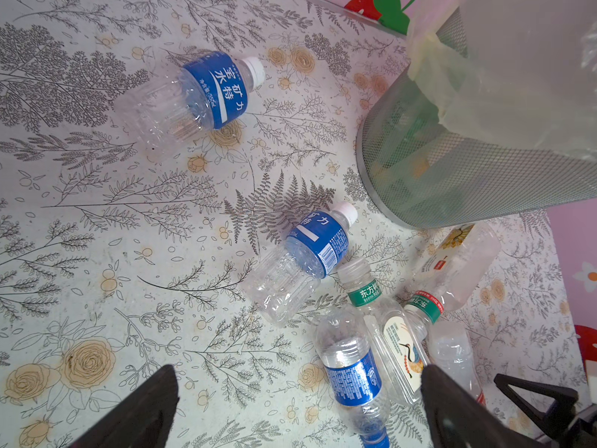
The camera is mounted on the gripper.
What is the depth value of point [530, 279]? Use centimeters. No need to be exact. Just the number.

51

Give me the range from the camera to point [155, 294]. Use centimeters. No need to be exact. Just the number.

26

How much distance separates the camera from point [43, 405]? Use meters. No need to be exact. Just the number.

0.21

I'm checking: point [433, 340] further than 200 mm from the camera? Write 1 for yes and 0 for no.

1

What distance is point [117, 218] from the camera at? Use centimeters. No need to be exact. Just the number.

26

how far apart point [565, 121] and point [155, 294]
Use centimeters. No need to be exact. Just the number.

36

